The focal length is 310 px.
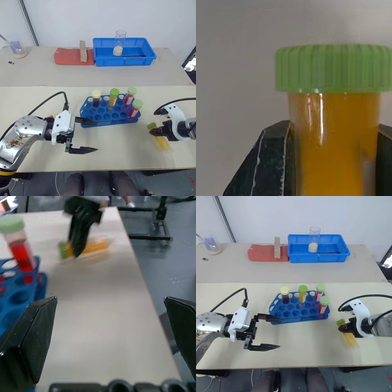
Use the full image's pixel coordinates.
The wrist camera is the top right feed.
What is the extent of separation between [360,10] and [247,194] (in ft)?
0.27

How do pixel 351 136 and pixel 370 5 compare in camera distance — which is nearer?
pixel 351 136

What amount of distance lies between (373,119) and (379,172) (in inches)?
0.56

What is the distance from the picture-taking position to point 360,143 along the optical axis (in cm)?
8.2

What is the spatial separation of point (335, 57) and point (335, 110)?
1.3cm

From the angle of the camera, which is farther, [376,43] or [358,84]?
[376,43]

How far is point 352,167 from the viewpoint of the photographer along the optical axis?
0.08 meters

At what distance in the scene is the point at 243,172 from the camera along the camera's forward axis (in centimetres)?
6.9

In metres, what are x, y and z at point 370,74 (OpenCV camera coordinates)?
(0.020, -0.006, 0.080)

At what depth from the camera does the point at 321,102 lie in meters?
0.08

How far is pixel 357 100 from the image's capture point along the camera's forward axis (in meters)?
0.08

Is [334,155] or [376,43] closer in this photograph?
[334,155]

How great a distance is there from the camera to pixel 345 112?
80mm

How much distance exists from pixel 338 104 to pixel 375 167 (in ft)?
0.07

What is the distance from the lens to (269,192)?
6.3 centimetres

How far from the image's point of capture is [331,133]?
0.08 metres

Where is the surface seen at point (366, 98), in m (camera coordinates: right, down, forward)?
(0.019, 0.000, 0.081)

